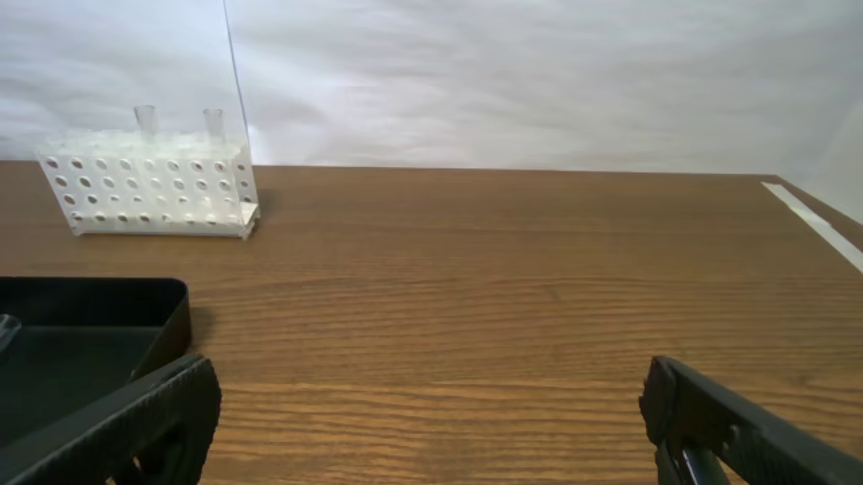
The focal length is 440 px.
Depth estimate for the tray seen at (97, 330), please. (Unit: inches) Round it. 13 inches
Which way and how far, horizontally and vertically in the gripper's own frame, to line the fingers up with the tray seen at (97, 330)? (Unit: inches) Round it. Left: 10 inches, then down: 6 inches
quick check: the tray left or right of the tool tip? Left
